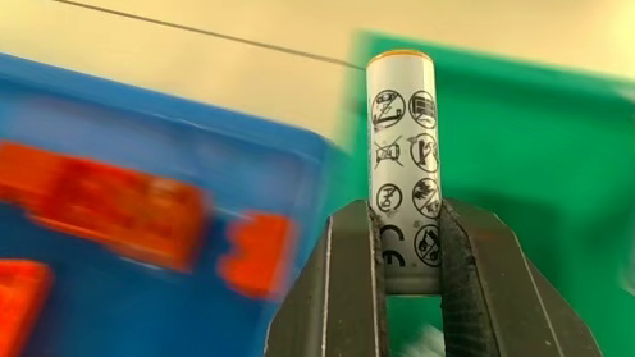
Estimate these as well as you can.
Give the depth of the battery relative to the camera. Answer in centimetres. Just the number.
9.4
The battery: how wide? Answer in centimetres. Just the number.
1.3
